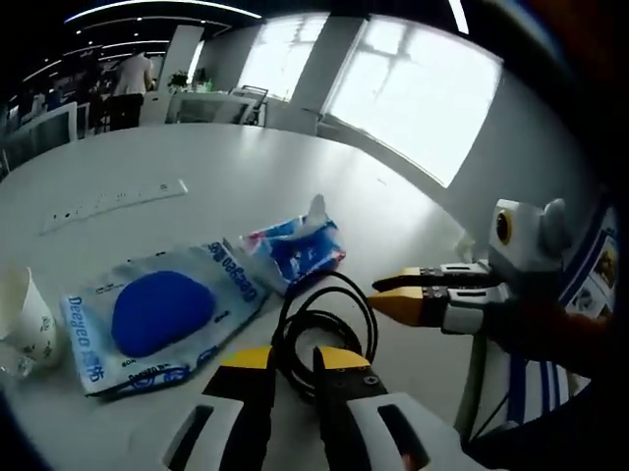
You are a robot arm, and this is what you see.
The distance from the camera to point <374, 273> is 333mm.
Between point <359, 83> and the blue tissue pack near <294, 244>, the distance is 2631mm.
From the viewpoint of this photo, the white table near <236, 167> is 449mm away.
From the viewpoint of this photo, point <364, 81> is 1787mm away.
